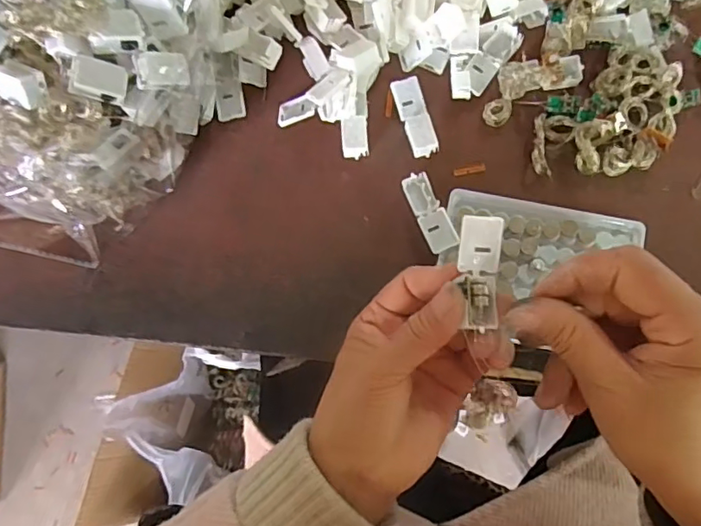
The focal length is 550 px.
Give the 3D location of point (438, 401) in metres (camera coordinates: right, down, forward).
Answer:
(0.047, 0.073, 0.286)

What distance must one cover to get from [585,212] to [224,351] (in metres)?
0.427

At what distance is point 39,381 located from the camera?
114.1cm

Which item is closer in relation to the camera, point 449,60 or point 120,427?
point 449,60

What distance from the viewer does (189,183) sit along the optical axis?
394mm

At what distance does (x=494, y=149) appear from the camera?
37.4 cm

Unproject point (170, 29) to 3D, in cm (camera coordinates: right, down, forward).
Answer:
(-10.1, -13.2, 32.4)

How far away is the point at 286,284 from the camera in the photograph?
1.210 ft

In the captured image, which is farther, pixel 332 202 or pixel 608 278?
pixel 332 202

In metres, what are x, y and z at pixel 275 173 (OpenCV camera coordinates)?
(-0.050, -0.062, 0.387)

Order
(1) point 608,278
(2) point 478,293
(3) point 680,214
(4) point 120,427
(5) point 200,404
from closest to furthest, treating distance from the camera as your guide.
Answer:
1. (1) point 608,278
2. (2) point 478,293
3. (3) point 680,214
4. (4) point 120,427
5. (5) point 200,404

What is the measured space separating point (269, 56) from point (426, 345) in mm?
229

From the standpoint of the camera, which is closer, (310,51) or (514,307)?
(514,307)

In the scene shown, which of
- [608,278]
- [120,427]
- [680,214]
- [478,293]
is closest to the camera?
[608,278]

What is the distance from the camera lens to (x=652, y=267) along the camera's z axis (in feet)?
0.670

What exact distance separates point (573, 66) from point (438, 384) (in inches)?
9.48

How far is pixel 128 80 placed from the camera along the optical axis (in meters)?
0.319

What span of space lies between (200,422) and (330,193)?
0.706 meters

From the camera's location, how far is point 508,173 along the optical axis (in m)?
0.371

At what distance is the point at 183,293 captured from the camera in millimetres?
375

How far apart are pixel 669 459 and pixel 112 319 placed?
1.107ft

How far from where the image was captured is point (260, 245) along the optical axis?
14.82 inches

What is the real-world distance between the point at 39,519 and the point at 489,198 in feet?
3.725
